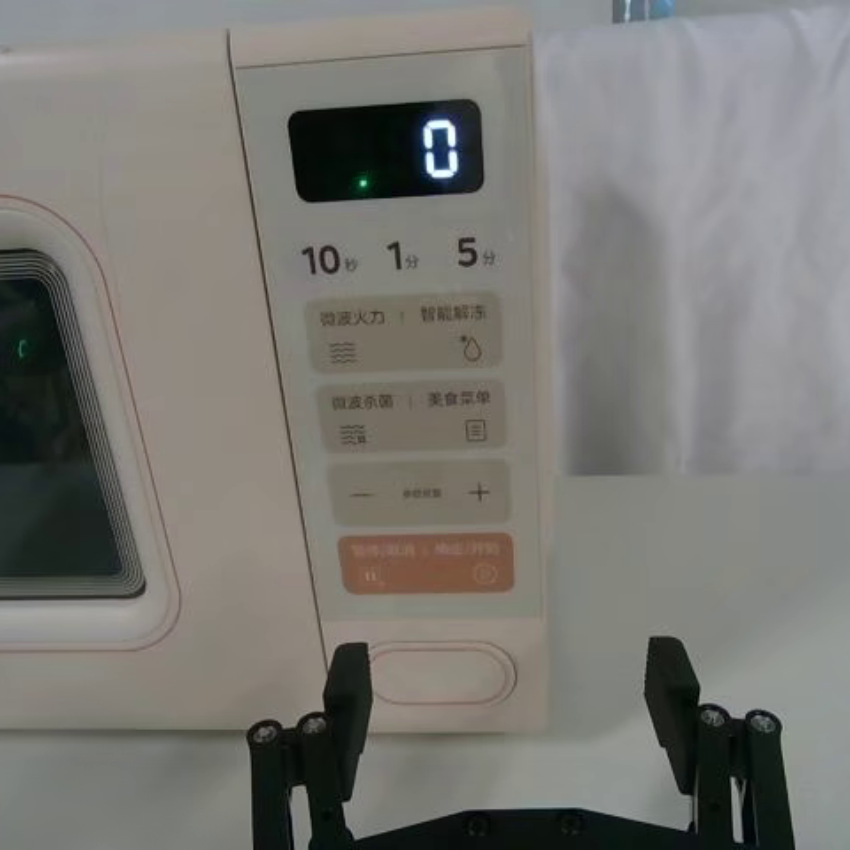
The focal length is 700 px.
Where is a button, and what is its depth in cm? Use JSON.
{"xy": [415, 673], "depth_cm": 25.3}
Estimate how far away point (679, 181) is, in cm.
50.6
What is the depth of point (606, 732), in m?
0.278
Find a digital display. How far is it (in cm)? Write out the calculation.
Location: (395, 149)
Edges: (292, 157), (481, 145)
Apparent size = √((481 - 292)² + (157 - 145)²) = 189 px
Physical size ≈ 5.2 cm
Distance = focal length × physical size / apparent size = 700 × 5.2 / 189 = 19.3 cm
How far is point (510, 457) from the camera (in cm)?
22.1
